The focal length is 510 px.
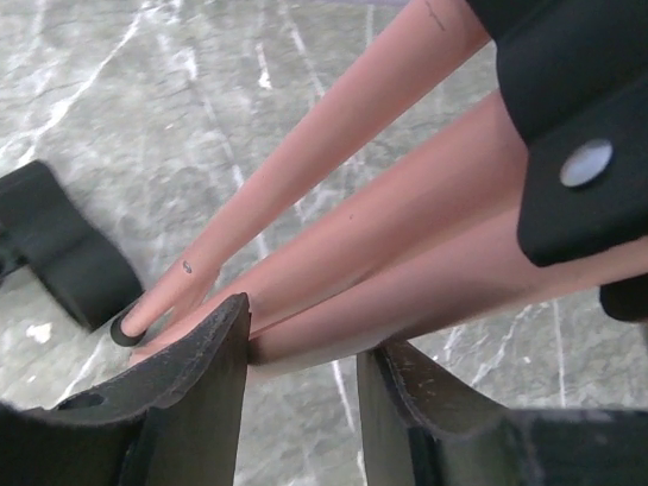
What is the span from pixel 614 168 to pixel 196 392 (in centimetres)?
7.1

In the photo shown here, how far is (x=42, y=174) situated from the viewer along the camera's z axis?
292mm

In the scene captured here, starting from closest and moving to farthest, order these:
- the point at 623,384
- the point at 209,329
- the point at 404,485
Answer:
the point at 404,485
the point at 209,329
the point at 623,384

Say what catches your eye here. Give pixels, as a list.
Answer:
- tripod legs (384,210)

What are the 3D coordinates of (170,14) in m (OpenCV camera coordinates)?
(-0.125, -0.186, 0.420)

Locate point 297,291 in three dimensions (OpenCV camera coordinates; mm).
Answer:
(-7, 13, 137)

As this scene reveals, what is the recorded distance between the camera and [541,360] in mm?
416

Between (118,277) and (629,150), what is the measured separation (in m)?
0.283

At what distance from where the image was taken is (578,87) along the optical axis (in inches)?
2.96

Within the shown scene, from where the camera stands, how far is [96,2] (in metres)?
0.402

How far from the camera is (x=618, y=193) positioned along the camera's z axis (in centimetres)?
6.6

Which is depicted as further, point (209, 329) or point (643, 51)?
point (209, 329)

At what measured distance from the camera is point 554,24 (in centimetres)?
7.5

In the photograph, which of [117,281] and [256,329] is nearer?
[256,329]

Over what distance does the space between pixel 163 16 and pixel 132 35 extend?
0.109 ft

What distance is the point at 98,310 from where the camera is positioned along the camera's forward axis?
29.3 centimetres

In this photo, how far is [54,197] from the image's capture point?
293 millimetres

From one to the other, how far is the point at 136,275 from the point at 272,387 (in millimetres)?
115
